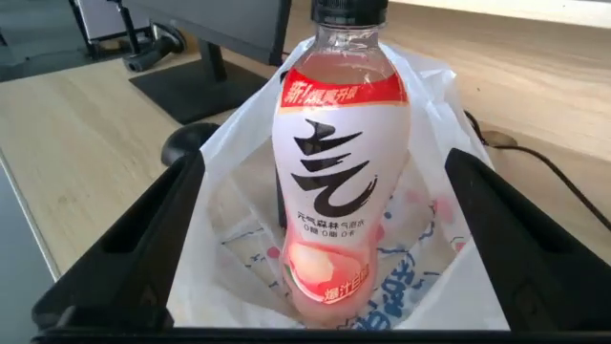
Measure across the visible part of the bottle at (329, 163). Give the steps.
True span ≈ 6.0 cm
Edges: (276, 163), (404, 163)
Span in pixels = 404 - 276 = 128 px
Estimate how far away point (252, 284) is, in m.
0.239
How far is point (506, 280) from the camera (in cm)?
8.6
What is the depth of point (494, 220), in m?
0.093
